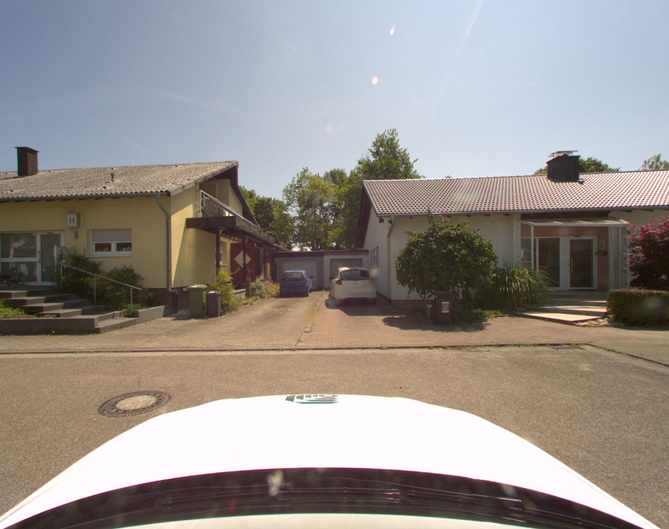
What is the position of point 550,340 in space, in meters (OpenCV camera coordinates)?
(4.59, 1.61, 7.27)

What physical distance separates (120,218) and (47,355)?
21.5 ft

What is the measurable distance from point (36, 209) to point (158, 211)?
15.3 ft

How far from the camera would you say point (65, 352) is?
583cm

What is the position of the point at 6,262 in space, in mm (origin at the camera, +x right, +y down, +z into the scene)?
(-12415, -79, 11062)

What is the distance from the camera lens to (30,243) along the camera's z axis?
36.9ft

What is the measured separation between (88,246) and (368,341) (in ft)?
34.6

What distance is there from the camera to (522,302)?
10.9 meters

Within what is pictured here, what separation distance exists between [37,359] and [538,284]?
44.3 feet

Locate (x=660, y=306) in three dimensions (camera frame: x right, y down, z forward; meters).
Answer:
(8.37, 1.11, 9.06)

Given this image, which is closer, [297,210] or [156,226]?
[156,226]

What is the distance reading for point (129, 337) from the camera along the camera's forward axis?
7017 mm

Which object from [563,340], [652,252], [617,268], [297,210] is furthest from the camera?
[297,210]

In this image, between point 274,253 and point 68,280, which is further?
point 274,253

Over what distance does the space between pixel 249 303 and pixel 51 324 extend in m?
7.45

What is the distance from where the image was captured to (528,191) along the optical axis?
15.0 metres

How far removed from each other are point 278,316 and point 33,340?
6.26 metres

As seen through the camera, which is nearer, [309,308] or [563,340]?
[563,340]

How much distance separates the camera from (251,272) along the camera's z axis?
17219 millimetres

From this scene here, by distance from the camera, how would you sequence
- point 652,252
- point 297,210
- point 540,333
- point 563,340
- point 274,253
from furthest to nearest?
point 297,210 → point 274,253 → point 652,252 → point 540,333 → point 563,340

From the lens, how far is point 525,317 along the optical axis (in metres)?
10.1

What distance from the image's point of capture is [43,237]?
11.1m

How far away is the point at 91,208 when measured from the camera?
10.7 meters
